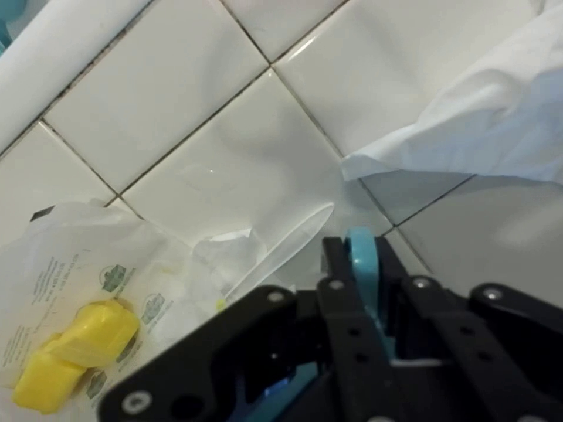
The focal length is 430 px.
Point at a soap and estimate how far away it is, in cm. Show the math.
Location: (93, 340)
Edge pixels: (70, 362), (124, 308)
Apparent span = √((124 − 70)² + (362 − 308)²) = 76 px
Real span ≈ 4.3 cm
Distance from the camera = focal length × real span / apparent span = 430 × 4.3 / 76 = 24.3 cm
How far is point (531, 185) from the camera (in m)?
0.229
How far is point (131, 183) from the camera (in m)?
0.239
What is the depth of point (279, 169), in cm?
23.2
